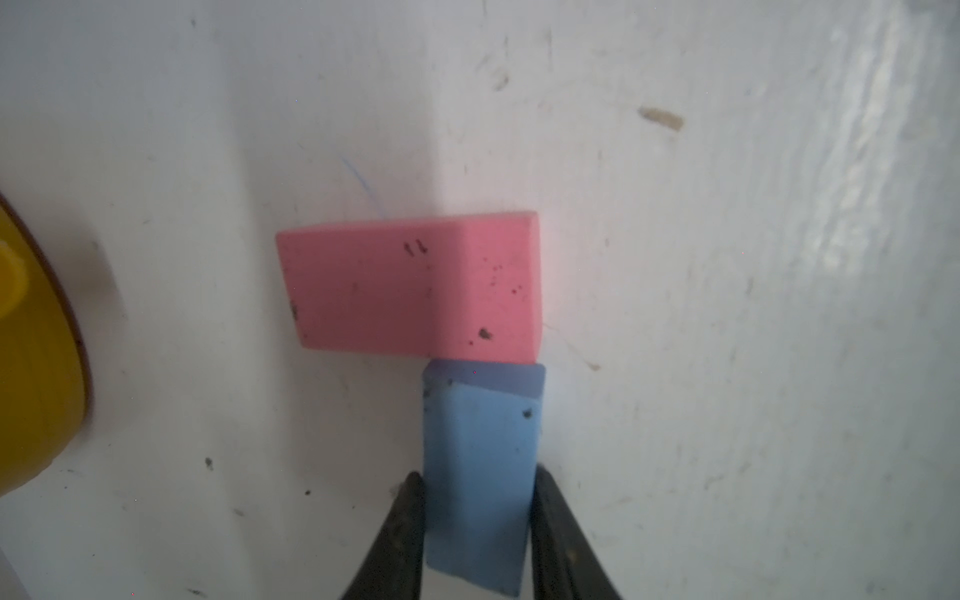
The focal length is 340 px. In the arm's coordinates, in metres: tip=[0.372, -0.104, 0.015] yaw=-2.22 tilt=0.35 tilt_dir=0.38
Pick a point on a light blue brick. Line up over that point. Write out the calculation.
Light blue brick: pixel (481, 426)
Where the gripper would land: (478, 484)
Offset right in the picture: about 0.004 m
Offset up in the picture: about 0.027 m
Picture right, in the arm's axes = (cos(yaw), sin(yaw)) = (cos(-2.22), sin(-2.22)) = (-0.605, -0.797)
Picture up, in the arm's axes = (-sin(yaw), cos(yaw)) = (0.797, -0.605)
Move = offset right * picture right + offset up * picture up = 0.004 * (-0.605, -0.797) + 0.027 * (0.797, -0.605) = (0.019, -0.020) m
Target = tip + move = (0.372, -0.104) + (0.019, -0.020) = (0.391, -0.124) m
Distance to move = sqrt(0.019^2 + (-0.020)^2) = 0.028 m
Lined up before moving (within 0.02 m)? 0.028 >= 0.02, so no
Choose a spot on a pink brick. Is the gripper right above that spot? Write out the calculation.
Pink brick: pixel (411, 286)
Where the gripper would land: (478, 484)
Offset right in the picture: about -0.011 m
Offset up in the picture: about 0.057 m
Picture right, in the arm's axes = (cos(yaw), sin(yaw)) = (cos(-2.22), sin(-2.22)) = (-0.605, -0.797)
Picture up, in the arm's axes = (-sin(yaw), cos(yaw)) = (0.797, -0.605)
Move = offset right * picture right + offset up * picture up = -0.011 * (-0.605, -0.797) + 0.057 * (0.797, -0.605) = (0.052, -0.026) m
Target = tip + move = (0.372, -0.104) + (0.052, -0.026) = (0.424, -0.130) m
Distance to move = sqrt(0.052^2 + (-0.026)^2) = 0.058 m
Lined up (within 0.02 m)? 0.058 >= 0.02, so no
